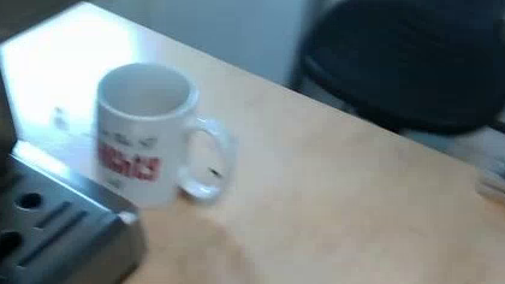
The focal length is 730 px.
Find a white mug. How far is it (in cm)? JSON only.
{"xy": [149, 120], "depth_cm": 53.8}
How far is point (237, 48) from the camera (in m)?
1.579
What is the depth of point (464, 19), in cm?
114.2
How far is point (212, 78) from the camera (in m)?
0.753
